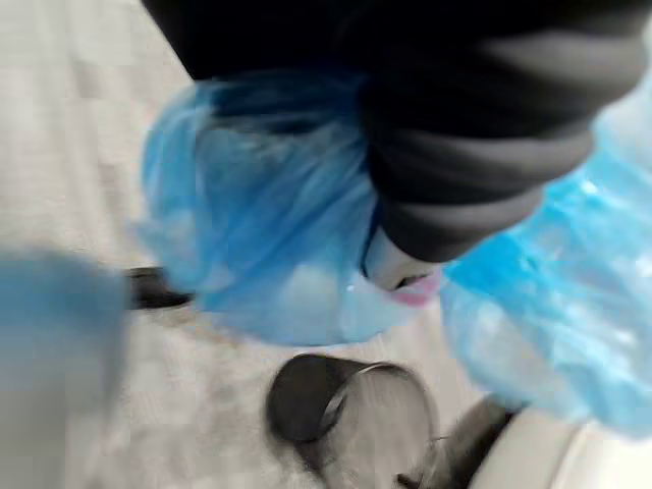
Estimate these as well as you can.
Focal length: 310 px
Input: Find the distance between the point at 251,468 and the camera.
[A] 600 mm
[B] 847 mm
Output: A
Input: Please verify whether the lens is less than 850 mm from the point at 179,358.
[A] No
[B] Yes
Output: B
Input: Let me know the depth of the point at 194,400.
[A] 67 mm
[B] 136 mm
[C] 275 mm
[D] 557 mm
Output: D
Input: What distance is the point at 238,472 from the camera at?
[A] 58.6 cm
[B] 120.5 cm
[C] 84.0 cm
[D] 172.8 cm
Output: A
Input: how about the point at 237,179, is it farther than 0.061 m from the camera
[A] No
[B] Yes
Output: B
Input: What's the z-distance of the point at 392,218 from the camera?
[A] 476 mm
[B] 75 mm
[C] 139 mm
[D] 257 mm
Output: B
